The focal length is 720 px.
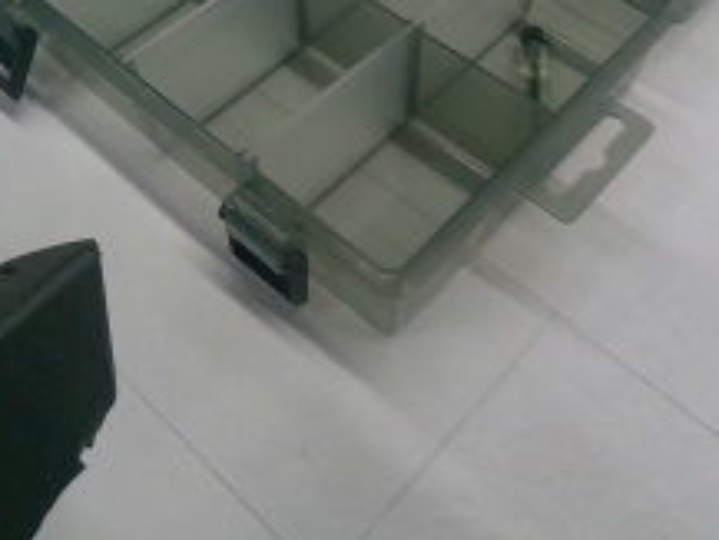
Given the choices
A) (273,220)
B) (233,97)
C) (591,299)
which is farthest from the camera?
(233,97)

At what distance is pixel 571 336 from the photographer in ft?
0.65

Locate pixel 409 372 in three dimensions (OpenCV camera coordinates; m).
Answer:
(0.014, 0.027, 0.195)

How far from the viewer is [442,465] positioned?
0.602ft

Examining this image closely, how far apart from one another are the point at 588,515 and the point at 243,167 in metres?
0.12

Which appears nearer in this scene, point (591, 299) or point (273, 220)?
point (273, 220)

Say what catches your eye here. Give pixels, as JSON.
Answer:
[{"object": "box", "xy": [356, 51]}]

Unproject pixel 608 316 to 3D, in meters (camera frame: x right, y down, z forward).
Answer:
(0.070, 0.013, 0.200)

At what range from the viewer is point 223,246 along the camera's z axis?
214mm

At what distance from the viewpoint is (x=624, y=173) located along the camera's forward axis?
22.1cm

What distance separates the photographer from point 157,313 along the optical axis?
205 mm

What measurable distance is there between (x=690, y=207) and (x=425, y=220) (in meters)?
0.08

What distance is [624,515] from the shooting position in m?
0.18

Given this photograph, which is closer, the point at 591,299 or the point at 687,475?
the point at 687,475

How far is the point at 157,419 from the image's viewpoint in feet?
0.63

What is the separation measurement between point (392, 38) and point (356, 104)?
25 mm

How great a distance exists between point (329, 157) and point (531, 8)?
0.345ft

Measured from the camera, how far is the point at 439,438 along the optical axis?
7.35 inches
